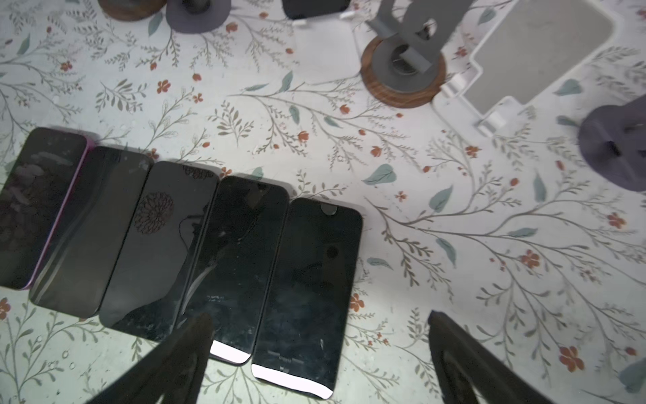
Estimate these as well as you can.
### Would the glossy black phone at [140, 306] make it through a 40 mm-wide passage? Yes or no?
No.

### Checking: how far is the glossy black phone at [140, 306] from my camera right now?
Approximately 0.197 m.

